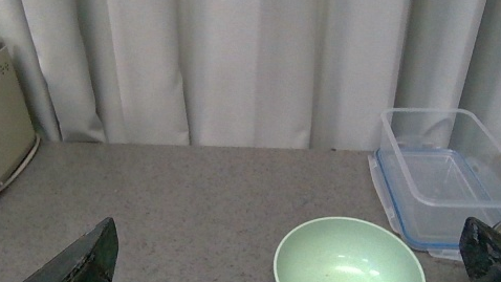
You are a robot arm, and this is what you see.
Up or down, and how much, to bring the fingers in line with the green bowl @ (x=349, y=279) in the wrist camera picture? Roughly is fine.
down by 27 centimetres
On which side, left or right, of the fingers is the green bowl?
right
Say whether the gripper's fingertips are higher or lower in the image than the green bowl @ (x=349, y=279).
higher
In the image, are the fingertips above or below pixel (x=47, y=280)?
above
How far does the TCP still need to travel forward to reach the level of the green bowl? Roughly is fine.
22 centimetres
